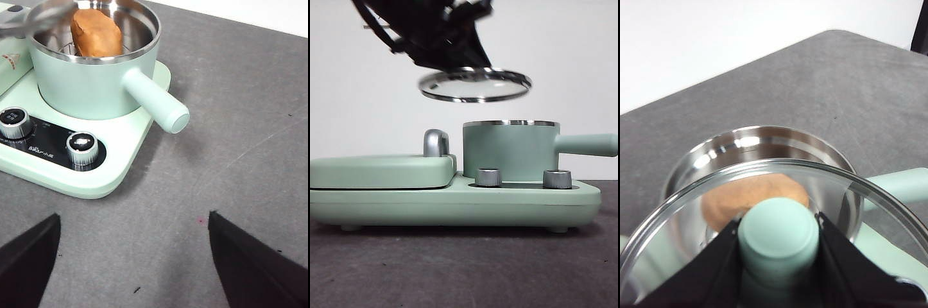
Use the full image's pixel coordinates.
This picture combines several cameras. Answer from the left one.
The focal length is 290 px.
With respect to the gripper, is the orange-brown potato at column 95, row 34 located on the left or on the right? Left.
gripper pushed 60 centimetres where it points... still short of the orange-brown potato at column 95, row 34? Nope.
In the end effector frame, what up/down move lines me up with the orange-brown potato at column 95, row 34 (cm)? 7.9 centimetres up.
